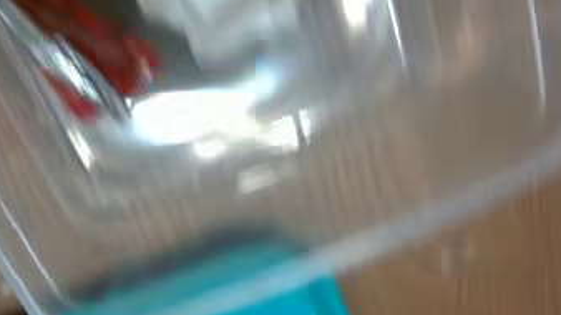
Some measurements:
Which is nearest the camera out of the surface at (190, 22) and the surface at (249, 116)? Answer in a sentence. -> Looking at the surface at (190, 22) and the surface at (249, 116), what sits nearer the lens is the surface at (190, 22).
Need the farther of the surface at (125, 257) and the surface at (525, 271) from the camera. Answer in a sentence. -> Depth comparison of the surface at (125, 257) and the surface at (525, 271): the farther is the surface at (525, 271).
camera distance: the surface at (311, 111) less than the surface at (405, 314)? -> Yes.
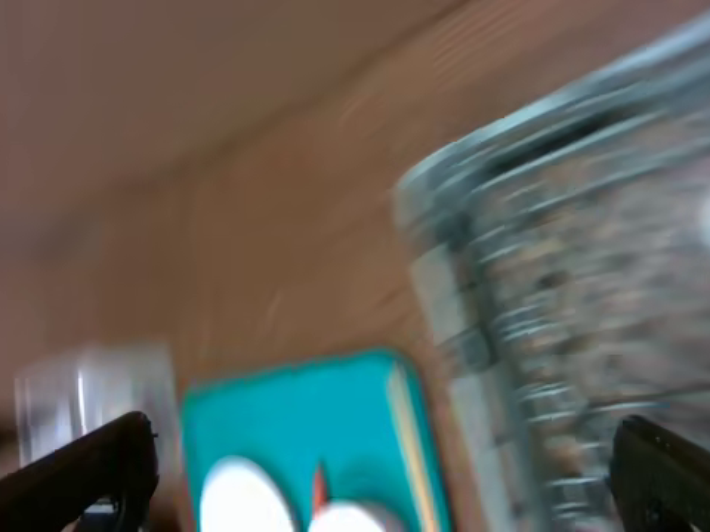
Which is nearest the camera out of the surface at (707, 303) and the surface at (43, 79)? Answer in a sentence. -> Looking at the surface at (707, 303) and the surface at (43, 79), what sits nearer the lens is the surface at (707, 303).
Need the farther of the surface at (530, 467) and the surface at (85, 219) from the camera. Answer in a sentence. -> Depth comparison of the surface at (530, 467) and the surface at (85, 219): the farther is the surface at (85, 219).
camera distance: the surface at (552, 352) less than the surface at (403, 55)? -> Yes.
